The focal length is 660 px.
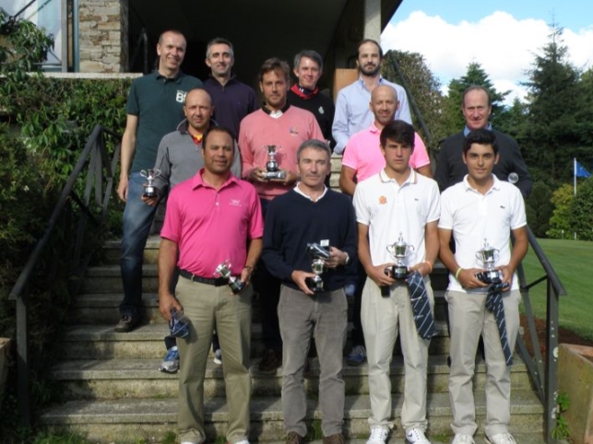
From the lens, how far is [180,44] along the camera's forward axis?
4953mm

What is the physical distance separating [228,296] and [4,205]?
5.02 feet

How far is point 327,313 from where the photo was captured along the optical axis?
3.94 metres

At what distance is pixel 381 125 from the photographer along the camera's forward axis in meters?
4.46

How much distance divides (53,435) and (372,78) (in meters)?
3.46

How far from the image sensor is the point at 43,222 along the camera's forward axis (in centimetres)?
460

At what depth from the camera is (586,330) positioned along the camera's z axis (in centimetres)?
700

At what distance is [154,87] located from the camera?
4925 mm

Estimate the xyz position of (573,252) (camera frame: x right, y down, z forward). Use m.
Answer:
(6.49, 0.73, 15.44)

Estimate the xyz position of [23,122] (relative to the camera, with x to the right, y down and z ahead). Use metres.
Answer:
(-3.23, -1.17, 7.90)

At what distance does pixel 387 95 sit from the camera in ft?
14.4

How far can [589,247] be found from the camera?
17554 millimetres

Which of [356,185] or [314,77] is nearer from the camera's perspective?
[356,185]

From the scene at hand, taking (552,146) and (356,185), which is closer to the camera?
(356,185)

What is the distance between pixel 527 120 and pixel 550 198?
21485 millimetres

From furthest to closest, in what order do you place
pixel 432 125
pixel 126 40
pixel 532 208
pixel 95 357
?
pixel 532 208 → pixel 432 125 → pixel 126 40 → pixel 95 357

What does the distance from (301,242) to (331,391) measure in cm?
90

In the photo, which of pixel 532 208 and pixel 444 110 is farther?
pixel 532 208

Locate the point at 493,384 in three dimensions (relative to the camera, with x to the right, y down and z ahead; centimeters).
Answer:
(122, 101, 408)

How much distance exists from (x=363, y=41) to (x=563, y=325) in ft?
12.9

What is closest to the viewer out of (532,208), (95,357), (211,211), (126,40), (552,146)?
(211,211)

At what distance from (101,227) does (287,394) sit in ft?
9.12

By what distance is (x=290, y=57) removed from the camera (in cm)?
1746
